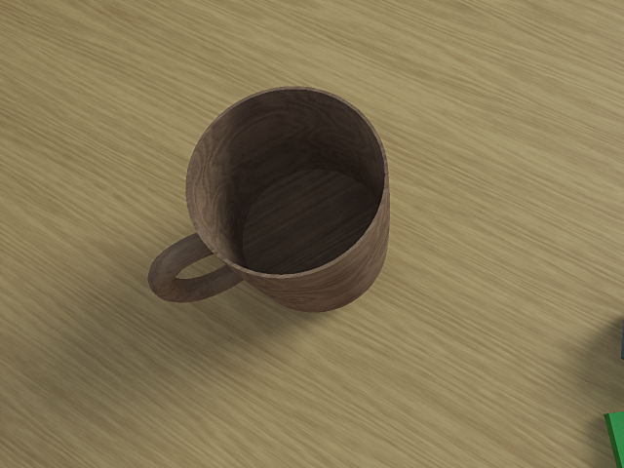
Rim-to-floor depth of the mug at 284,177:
7.1 centimetres
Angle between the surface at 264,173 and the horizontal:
87°
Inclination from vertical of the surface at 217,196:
1°
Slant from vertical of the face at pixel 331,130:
1°
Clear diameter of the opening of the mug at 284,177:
6.9 centimetres
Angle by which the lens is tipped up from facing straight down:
19°
